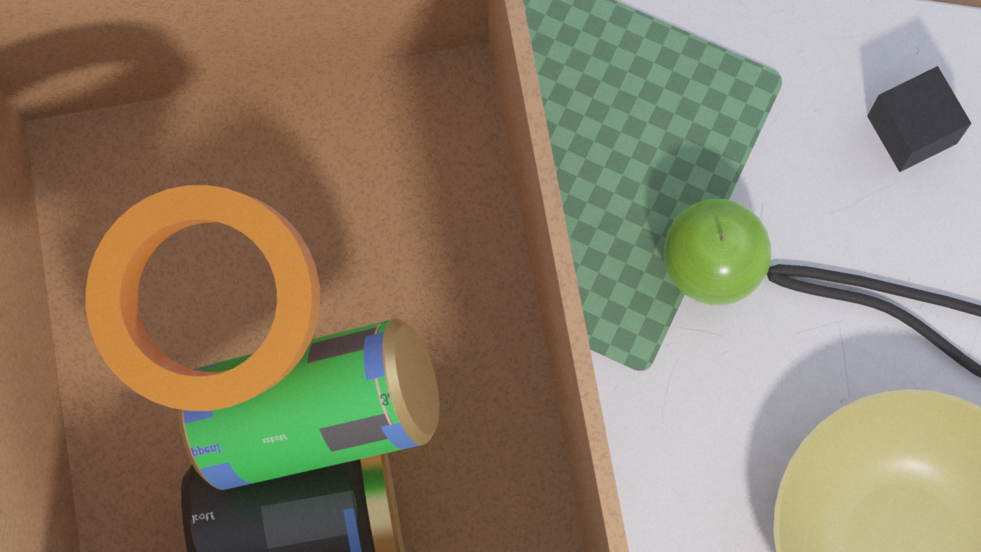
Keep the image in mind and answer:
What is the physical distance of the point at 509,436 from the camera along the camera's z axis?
1.17 metres

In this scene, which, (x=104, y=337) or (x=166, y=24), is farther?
(x=166, y=24)

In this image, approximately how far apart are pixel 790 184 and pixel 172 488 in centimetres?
40.5

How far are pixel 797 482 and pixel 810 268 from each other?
13.3 centimetres

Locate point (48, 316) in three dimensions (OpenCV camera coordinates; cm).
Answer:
(-25.8, 2.4, 118.7)

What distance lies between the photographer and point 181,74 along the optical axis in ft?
3.91

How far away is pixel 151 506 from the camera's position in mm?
1164

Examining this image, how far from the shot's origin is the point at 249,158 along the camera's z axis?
121.3 centimetres

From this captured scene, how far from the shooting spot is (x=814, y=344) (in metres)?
1.19

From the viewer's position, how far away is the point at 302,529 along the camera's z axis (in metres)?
1.07

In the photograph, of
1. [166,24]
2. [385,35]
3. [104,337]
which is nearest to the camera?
[104,337]

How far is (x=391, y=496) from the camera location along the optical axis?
3.577ft

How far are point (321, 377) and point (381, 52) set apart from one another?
10.51 inches

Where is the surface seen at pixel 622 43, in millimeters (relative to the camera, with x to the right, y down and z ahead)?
(80, -141, 1231)

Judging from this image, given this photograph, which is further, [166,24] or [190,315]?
[190,315]

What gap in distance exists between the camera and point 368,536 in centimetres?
107.9

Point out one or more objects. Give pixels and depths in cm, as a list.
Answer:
- block (918, 118): 117.9 cm

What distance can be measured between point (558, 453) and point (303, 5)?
0.960 ft
